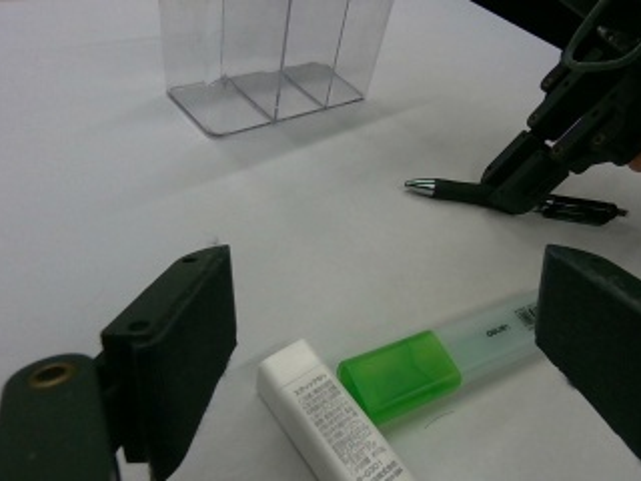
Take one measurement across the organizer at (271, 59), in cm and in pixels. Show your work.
Actual size ≈ 13.4 cm
Edges: (165, 68), (373, 68)
Apparent size = 373 - 165 = 208 px
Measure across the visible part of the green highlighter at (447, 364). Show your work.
Actual size ≈ 2.3 cm
Edges: (434, 329), (456, 387)
Apparent size = sqrt((456 - 434)^2 + (387 - 329)^2) = 62 px
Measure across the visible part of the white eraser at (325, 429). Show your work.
Actual size ≈ 2.2 cm
Edges: (299, 449), (357, 405)
Apparent size = sqrt((357 - 299)^2 + (449 - 405)^2) = 73 px
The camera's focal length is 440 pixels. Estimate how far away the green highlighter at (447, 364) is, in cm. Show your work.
Distance = focal length * actual size / apparent size = 440 * 2.3 / 62 = 16.3 cm
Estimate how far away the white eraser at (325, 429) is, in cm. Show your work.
Distance = focal length * actual size / apparent size = 440 * 2.2 / 73 = 13.3 cm
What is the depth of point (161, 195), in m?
0.209
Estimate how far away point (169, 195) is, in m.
0.210
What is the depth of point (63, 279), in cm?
16.6
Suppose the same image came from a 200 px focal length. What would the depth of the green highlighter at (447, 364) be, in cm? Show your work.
Distance = focal length * actual size / apparent size = 200 * 2.3 / 62 = 7.4 cm
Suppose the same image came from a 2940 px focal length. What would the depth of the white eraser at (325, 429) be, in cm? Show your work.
Distance = focal length * actual size / apparent size = 2940 * 2.2 / 73 = 88.6 cm
